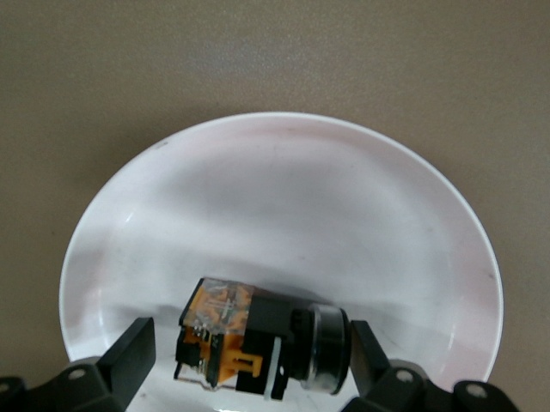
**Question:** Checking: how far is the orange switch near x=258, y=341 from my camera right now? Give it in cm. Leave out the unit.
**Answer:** 12.4

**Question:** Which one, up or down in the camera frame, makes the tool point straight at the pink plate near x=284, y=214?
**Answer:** up

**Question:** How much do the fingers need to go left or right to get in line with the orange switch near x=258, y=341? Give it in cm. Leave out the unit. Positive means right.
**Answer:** +0.3

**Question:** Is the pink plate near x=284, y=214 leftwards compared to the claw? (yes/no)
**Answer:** No.

